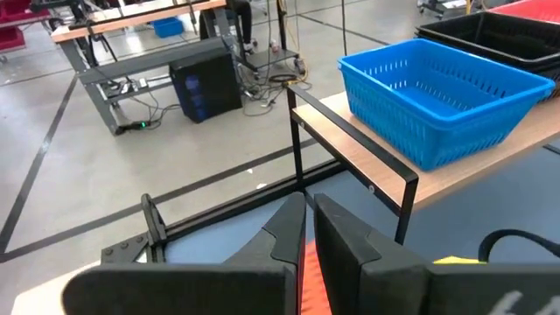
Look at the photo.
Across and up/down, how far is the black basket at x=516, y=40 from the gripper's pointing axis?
right: 27.5 centimetres / up: 7.6 centimetres

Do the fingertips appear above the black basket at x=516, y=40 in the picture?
no

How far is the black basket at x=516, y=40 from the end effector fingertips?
39.6 centimetres

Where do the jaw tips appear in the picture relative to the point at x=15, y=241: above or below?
above

